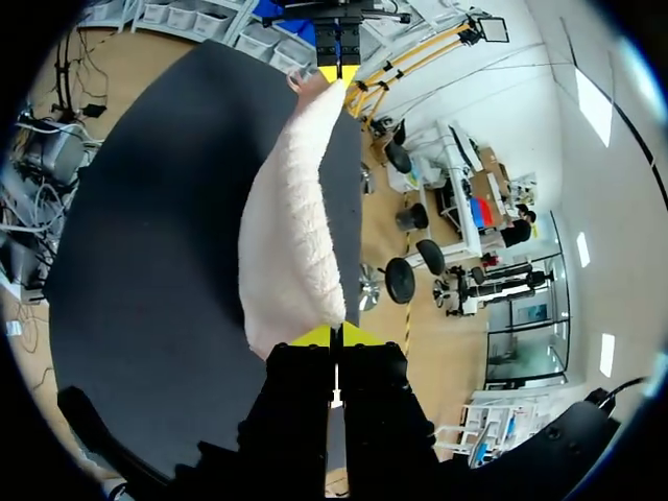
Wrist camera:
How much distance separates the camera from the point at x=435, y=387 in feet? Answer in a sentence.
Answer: It's about 6.3 feet away.
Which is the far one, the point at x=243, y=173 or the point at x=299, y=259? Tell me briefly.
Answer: The point at x=243, y=173, by depth.
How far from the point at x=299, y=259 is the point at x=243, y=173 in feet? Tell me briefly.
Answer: Estimated: 1.3 feet.
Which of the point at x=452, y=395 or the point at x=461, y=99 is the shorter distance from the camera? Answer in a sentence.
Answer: The point at x=461, y=99 is nearer.
